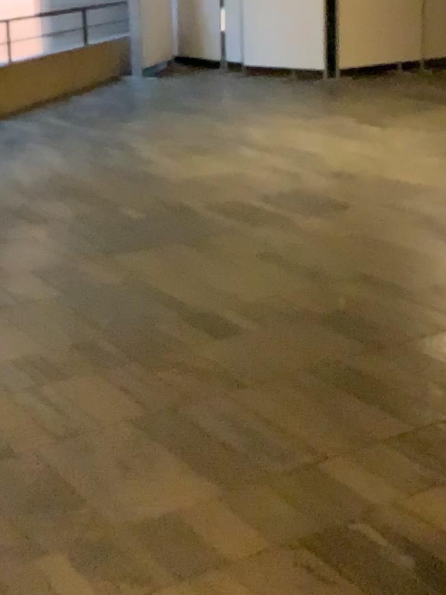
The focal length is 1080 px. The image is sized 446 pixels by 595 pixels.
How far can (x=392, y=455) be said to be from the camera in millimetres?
3322

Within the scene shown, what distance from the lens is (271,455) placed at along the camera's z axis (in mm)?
3346

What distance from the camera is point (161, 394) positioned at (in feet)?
12.5

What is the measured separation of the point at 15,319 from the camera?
457 cm

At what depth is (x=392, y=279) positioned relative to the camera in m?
4.90

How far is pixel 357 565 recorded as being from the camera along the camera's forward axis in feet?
9.09

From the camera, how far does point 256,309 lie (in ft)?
15.1

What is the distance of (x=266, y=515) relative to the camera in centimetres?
301
